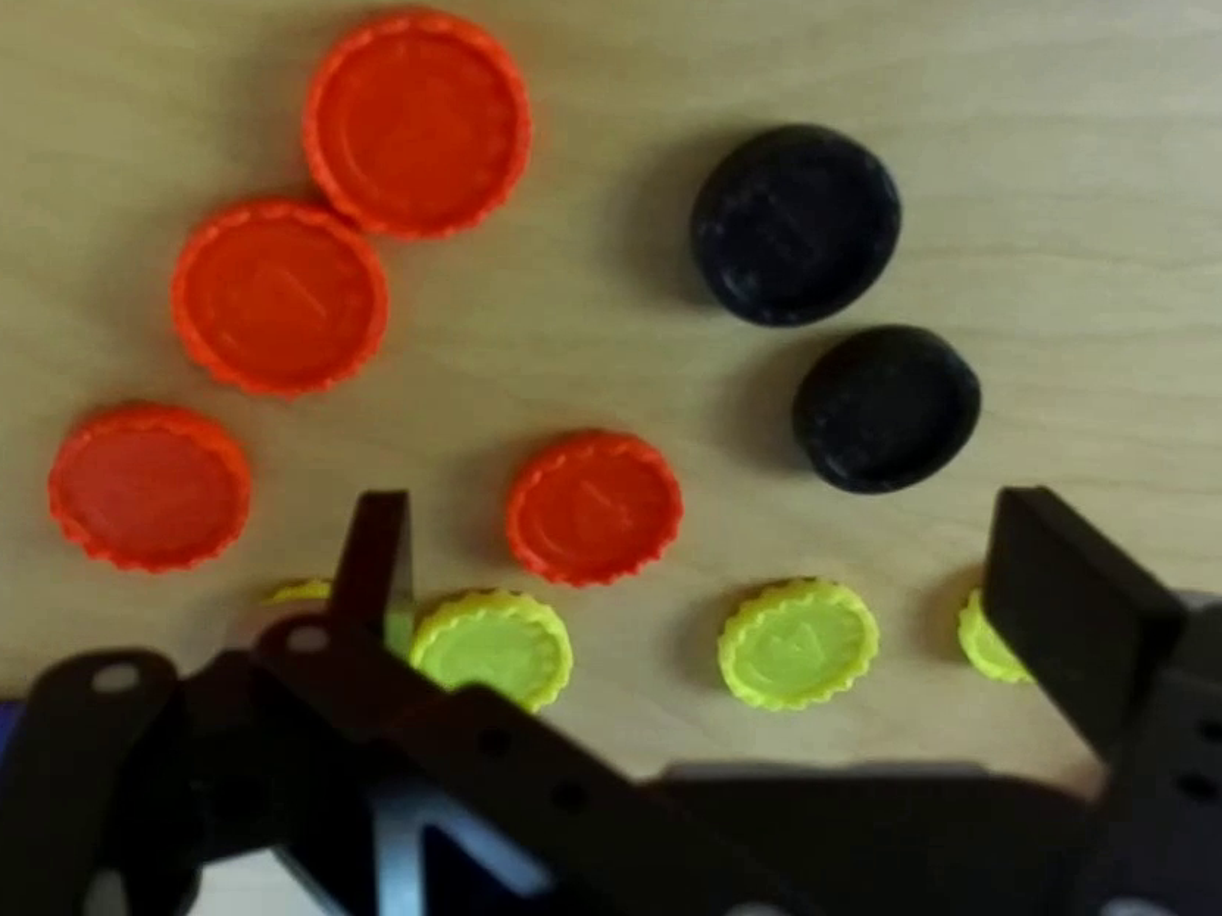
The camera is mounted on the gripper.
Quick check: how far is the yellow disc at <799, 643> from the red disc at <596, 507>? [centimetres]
About 5.8 cm

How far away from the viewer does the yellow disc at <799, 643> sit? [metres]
About 0.218 m

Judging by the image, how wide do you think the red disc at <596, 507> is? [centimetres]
About 3.2 cm

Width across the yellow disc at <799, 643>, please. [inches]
About 1.3 in

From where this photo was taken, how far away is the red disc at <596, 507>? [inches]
About 7.6 in

